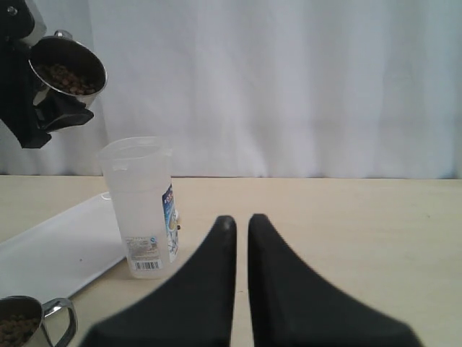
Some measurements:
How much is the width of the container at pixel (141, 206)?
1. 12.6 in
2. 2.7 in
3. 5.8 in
2.
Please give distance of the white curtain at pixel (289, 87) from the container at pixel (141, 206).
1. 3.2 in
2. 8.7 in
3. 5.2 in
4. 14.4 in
4.
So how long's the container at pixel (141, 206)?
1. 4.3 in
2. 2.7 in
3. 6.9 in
3.
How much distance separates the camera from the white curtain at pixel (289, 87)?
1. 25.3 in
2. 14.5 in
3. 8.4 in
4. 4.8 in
1.
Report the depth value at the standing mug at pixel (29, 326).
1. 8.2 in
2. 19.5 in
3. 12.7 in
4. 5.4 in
3.
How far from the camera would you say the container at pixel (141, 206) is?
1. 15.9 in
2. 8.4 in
1.
